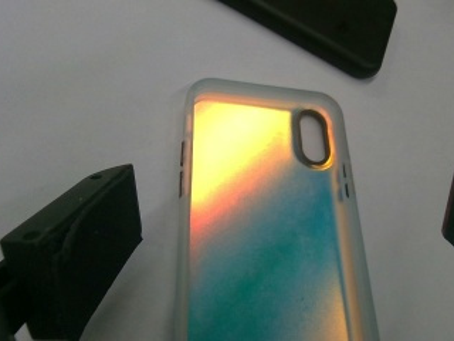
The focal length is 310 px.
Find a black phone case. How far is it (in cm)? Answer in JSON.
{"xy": [341, 29], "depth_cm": 17.6}
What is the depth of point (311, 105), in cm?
16.1
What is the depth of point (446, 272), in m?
0.146
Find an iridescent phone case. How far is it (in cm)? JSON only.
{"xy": [274, 286], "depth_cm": 12.1}
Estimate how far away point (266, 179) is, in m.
0.138
